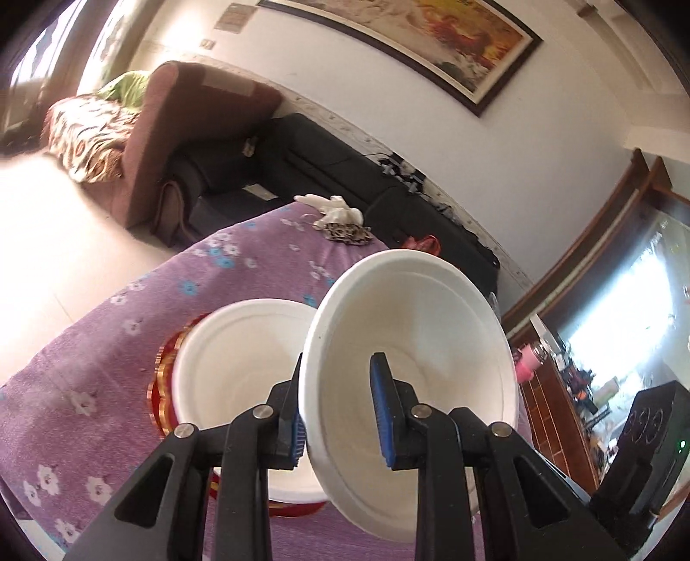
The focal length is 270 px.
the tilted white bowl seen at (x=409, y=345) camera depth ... 167 mm
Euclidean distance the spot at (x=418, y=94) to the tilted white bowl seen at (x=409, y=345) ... 1796 mm
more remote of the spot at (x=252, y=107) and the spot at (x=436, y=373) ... The spot at (x=252, y=107)
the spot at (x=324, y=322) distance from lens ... 104 mm
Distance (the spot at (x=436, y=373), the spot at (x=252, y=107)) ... 1654 mm
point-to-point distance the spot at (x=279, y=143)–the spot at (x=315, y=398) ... 1637 mm
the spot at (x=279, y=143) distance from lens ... 1384 mm
